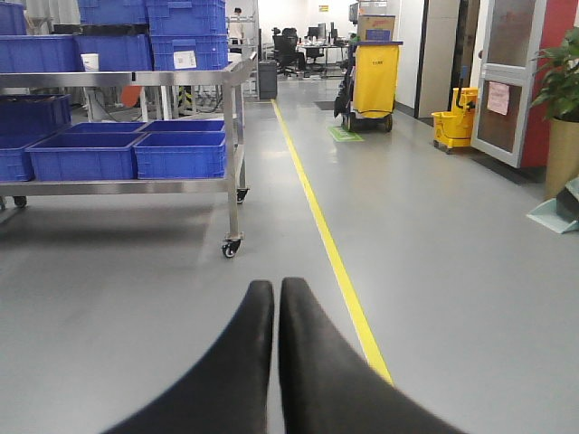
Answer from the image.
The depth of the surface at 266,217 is 262.9 cm.
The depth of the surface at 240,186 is 282.6 cm.
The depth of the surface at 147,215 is 264.8 cm.
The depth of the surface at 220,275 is 201.1 cm.
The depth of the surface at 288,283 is 11.1 cm.
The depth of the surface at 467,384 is 139.4 cm.
